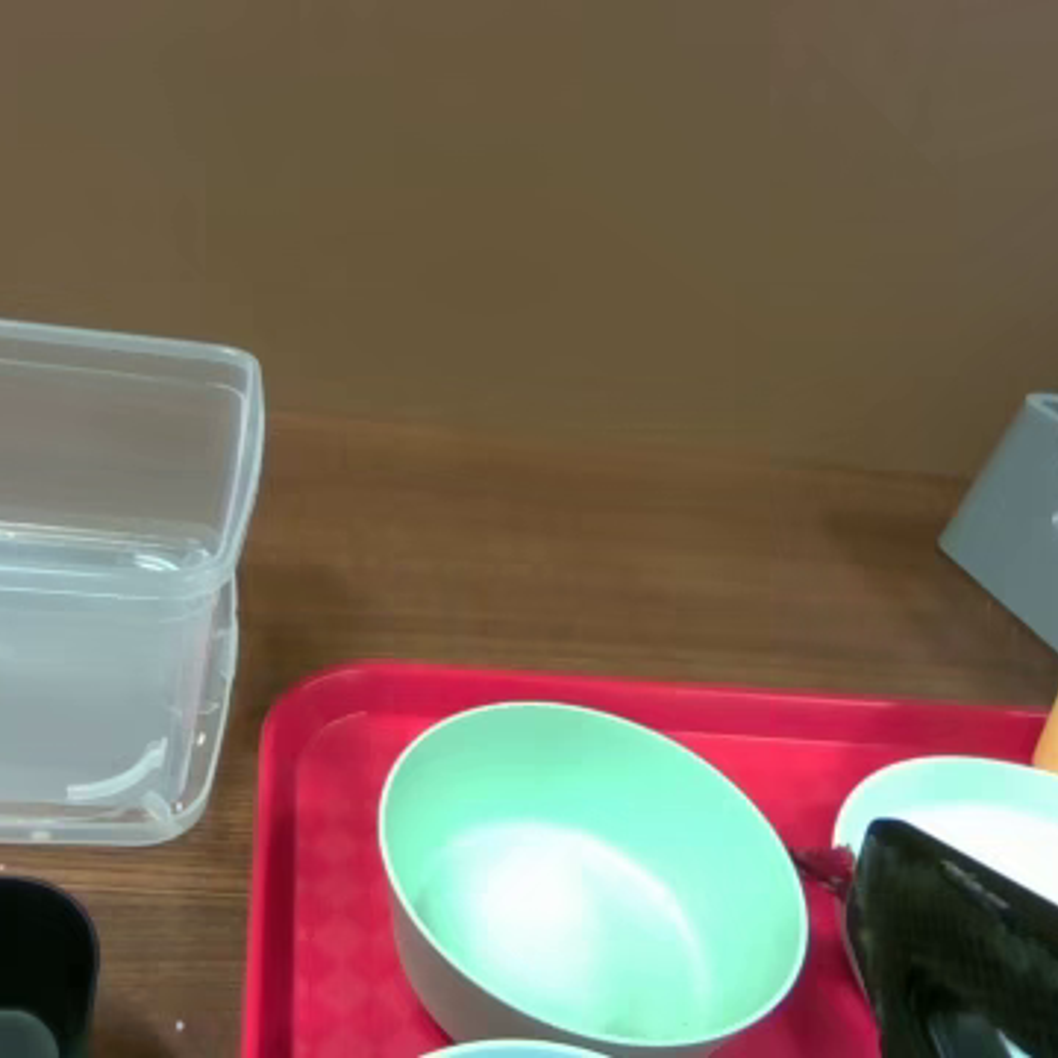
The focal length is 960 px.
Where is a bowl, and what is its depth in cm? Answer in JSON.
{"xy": [592, 880], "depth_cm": 31.4}
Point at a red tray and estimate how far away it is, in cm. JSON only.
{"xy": [794, 745], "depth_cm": 39.5}
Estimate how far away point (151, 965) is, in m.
0.269
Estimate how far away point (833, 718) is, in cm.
40.1
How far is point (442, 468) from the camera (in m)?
0.573
